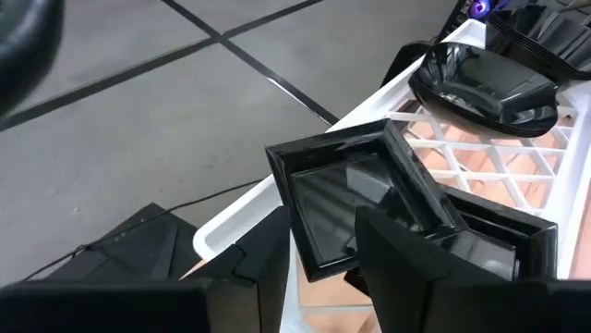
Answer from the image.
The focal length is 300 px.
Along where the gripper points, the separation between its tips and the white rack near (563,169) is 9.5 centimetres.
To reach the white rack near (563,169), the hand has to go right.
